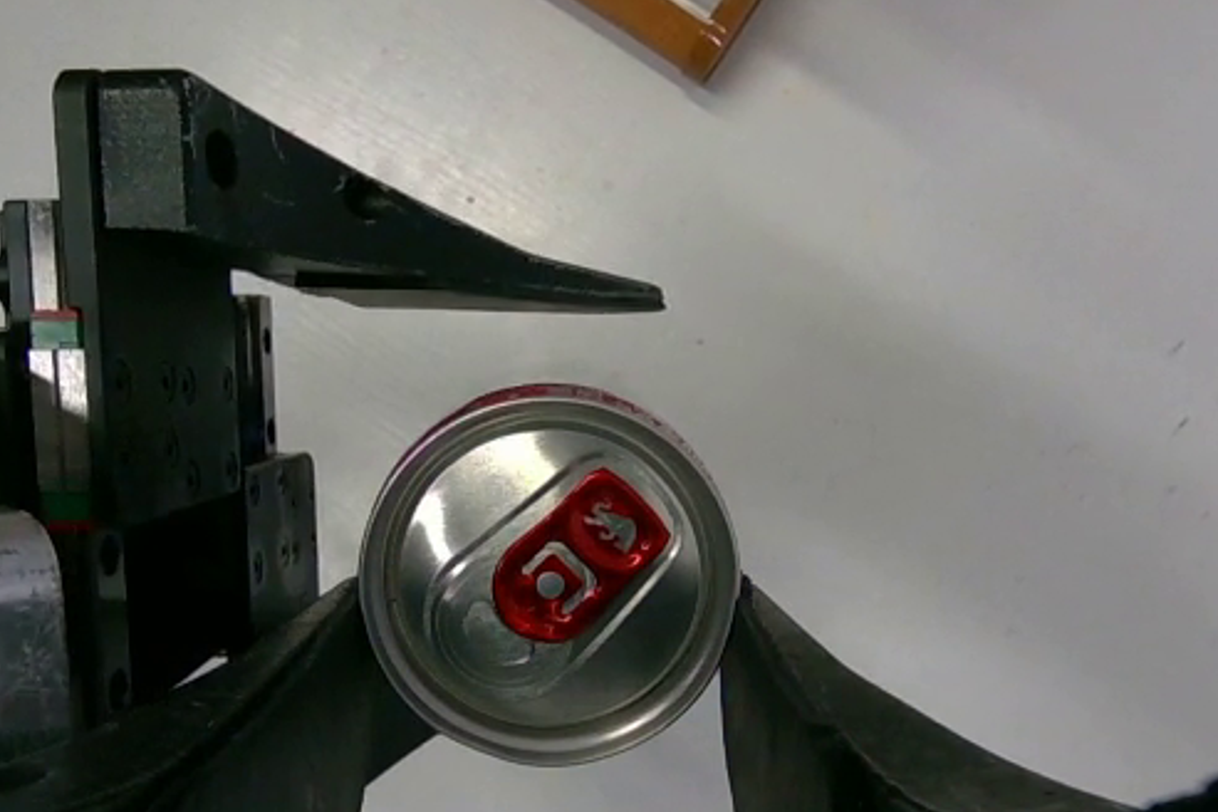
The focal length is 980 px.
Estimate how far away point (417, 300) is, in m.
0.19
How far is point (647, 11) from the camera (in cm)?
41.8
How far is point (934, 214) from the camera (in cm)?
44.6
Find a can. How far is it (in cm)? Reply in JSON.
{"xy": [550, 565], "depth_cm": 13.0}
